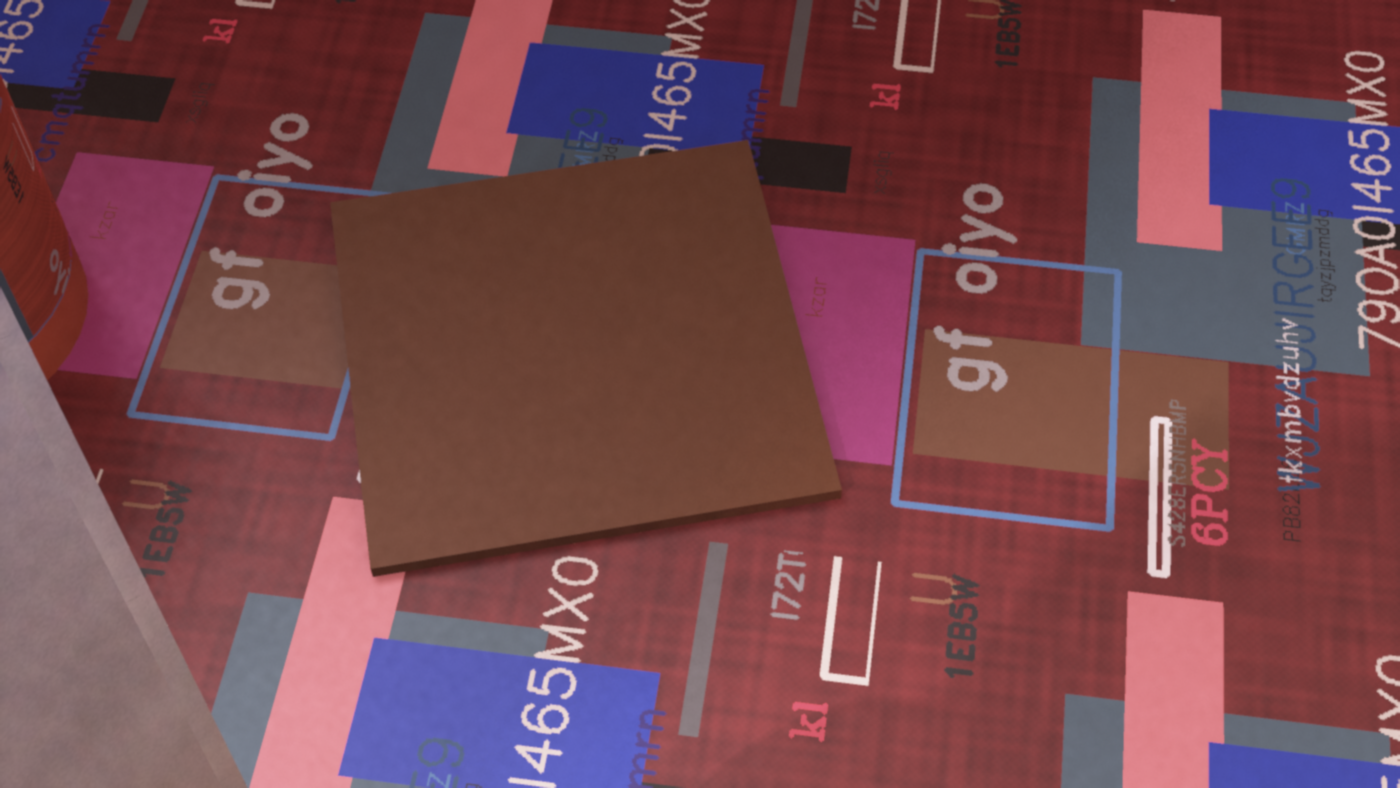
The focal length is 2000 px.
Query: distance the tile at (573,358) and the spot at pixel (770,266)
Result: 5.2cm
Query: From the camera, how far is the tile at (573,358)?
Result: 45.6cm
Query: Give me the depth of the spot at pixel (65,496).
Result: 27.9cm
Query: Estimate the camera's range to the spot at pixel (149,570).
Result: 43.0cm
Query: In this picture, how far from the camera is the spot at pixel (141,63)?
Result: 51.4cm
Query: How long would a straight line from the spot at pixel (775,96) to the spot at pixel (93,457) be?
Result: 18.8cm
